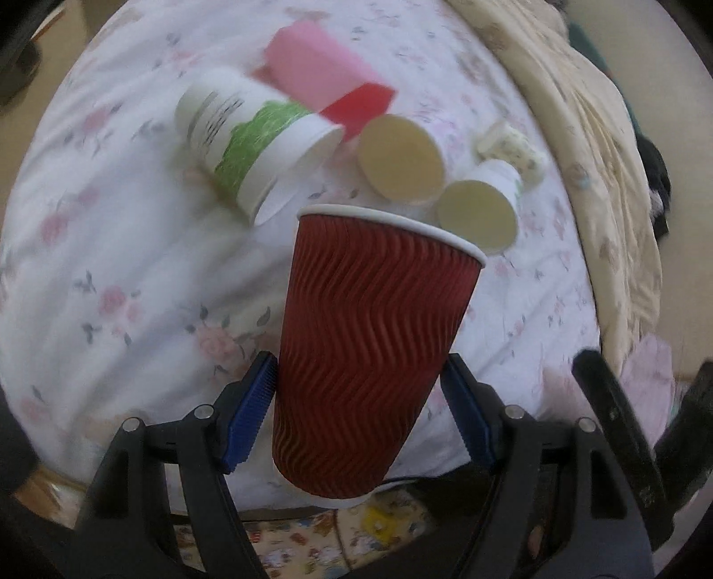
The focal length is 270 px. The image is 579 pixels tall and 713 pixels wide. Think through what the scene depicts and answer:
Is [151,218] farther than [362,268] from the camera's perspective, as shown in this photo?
Yes

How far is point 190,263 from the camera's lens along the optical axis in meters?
0.136

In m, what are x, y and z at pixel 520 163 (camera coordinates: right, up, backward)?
(0.176, 0.133, -0.237)

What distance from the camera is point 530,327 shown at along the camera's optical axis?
0.903 feet

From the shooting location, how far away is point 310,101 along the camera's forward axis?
0.133 metres

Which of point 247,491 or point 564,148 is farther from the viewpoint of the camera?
point 564,148

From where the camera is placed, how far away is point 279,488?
0.454ft

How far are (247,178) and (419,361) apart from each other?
10.6 centimetres

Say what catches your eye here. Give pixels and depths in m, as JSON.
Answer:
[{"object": "red ribbed paper cup", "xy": [370, 348], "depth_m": 0.084}, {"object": "green-banded cup", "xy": [254, 143], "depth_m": 0.105}]

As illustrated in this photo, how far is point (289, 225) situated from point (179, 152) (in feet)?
0.296

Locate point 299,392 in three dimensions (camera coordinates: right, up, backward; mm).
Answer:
(-22, -39, -94)

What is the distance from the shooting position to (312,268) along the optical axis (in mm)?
90

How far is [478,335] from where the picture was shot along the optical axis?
23.5 cm

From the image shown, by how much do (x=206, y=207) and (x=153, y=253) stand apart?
0.138 ft

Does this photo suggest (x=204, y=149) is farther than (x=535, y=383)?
No

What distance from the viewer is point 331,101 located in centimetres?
12.9

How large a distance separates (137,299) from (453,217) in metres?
0.233

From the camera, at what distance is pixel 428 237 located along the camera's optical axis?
0.262ft
